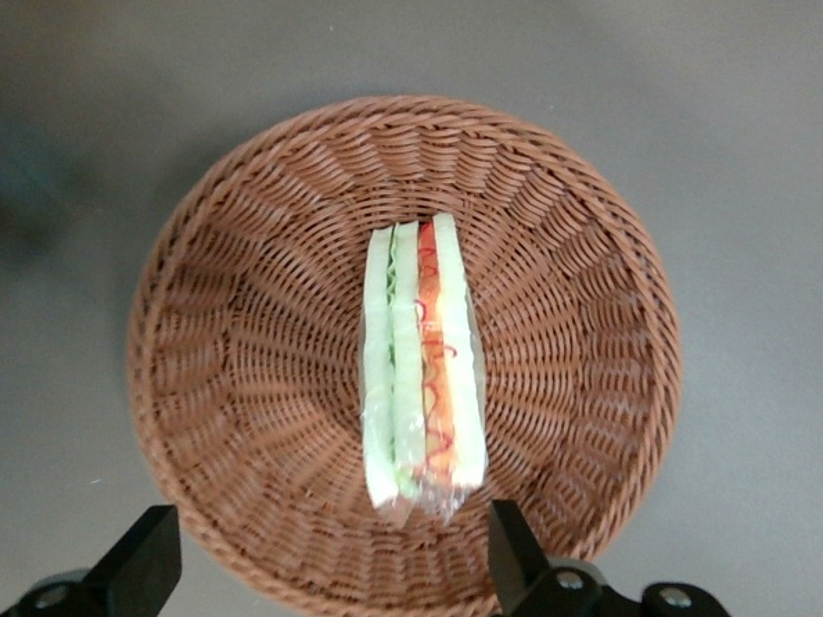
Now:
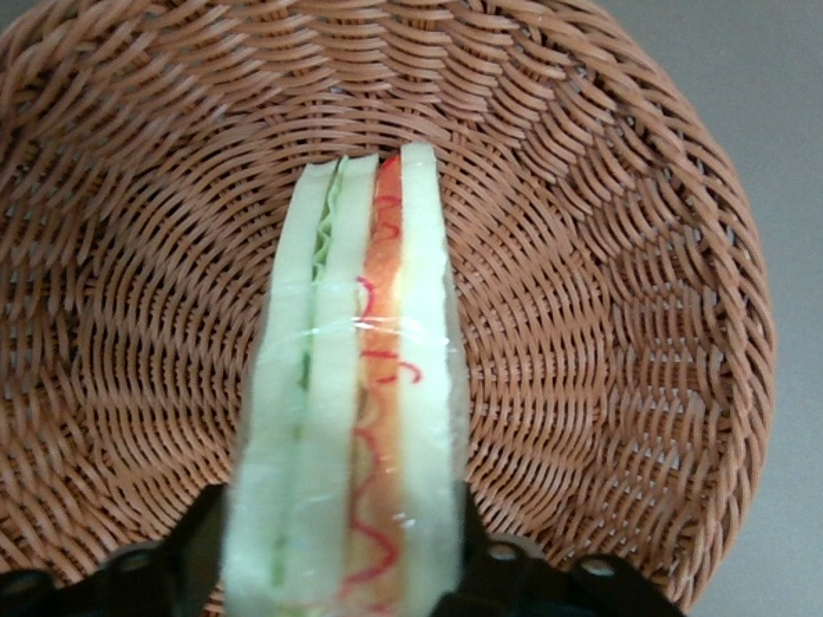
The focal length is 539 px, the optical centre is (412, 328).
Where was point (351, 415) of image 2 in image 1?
[420, 375]
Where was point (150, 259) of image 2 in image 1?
[274, 296]
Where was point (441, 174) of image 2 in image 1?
[458, 229]
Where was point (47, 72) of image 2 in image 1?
[228, 194]
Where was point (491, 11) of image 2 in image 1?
[482, 137]
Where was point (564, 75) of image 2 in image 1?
[530, 168]
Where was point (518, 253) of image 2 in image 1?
[513, 275]
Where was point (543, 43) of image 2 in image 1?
[515, 153]
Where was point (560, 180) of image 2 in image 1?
[537, 226]
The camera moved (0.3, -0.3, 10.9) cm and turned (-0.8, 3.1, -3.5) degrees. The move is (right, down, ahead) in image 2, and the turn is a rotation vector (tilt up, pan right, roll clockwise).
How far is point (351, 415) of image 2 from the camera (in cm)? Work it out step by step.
In image 1: (420, 375)
Lens distortion: small
Corrected for the turn = (420, 375) rotated by (0.8, -3.1, 3.5) degrees = (388, 367)
Shift in y = 367 - 415 = -48 px
Pixels from centre = 367 - 328 = 39 px
Depth = (focal length * move down - pixels from centre * move ahead) / shift = (539 * (-0.3) - 39 * 10.9) / (-48) = (-161.7 - 425.1) / (-48) = -586.8 / (-48) = 12.2 cm
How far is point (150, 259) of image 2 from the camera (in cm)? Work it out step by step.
In image 1: (274, 296)
Lens distortion: small
Corrected for the turn = (274, 296) rotated by (0.8, -3.1, 3.5) degrees = (245, 278)
Shift in x = 245 - 150 = 95 px
Pixels from centre = 245 - 412 = -167 px
Depth = (focal length * move right - pixels from centre * move ahead) / shift = (539 * 0.3 - (-167) * 10.9) / 95 = (161.7 - (-1820.3)) / 95 = 1982 / 95 = 20.9 cm
